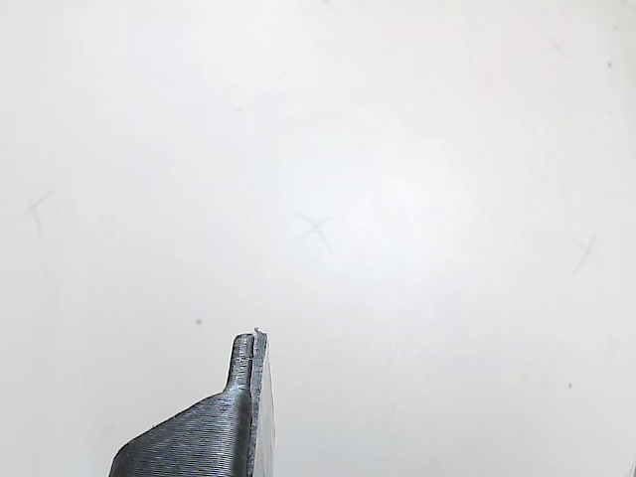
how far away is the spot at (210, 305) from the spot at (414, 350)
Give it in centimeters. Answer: 7.0 cm.
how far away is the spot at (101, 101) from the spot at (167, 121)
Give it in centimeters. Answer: 3.0 cm.
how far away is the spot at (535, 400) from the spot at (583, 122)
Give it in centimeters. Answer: 12.4 cm.
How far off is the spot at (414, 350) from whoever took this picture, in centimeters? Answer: 22.7 cm.
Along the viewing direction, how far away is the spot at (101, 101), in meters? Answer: 0.252 m.
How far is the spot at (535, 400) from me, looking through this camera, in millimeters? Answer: 224 mm.
